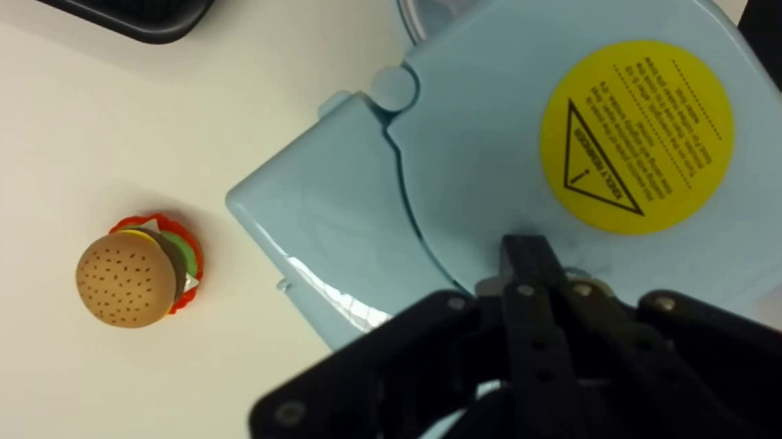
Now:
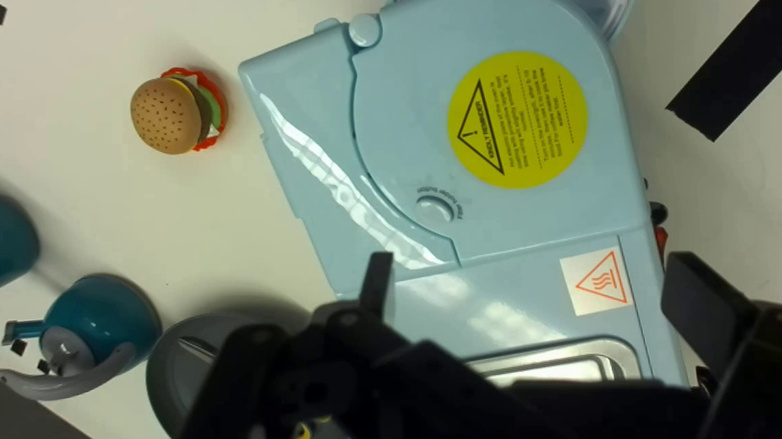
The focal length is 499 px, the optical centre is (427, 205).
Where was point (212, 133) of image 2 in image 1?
[190, 284]
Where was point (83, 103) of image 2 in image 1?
[13, 303]
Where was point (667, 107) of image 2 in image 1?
hidden
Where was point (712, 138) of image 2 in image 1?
hidden
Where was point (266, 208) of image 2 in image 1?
[278, 361]
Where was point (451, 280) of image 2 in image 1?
hidden
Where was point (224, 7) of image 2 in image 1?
[177, 133]
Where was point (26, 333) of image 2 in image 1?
out of view
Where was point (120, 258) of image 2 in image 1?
out of view
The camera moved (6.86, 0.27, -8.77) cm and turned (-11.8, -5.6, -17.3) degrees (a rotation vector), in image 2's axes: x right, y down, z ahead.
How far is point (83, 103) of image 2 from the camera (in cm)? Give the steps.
Match in image 1: (13, 303)
Lens distortion: small
Corrected for the turn = (13, 303) rotated by (11.8, 5.6, 17.3) degrees = (92, 86)
Parallax in y = 86 - 103 = -17 px
Pixels from centre = 86 - 205 = -119 px
Depth = (focal length * move down - pixels from centre * move ahead) / parallax = (499 * 0.27 - (-119) * (-8.77)) / (-17) = (134.73 - 1043.63) / (-17) = -908.9 / (-17) = 53.5 cm
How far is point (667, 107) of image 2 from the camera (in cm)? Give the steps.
Match in image 1: hidden, so can't triangulate
Estimated depth ≈ 42.2 cm
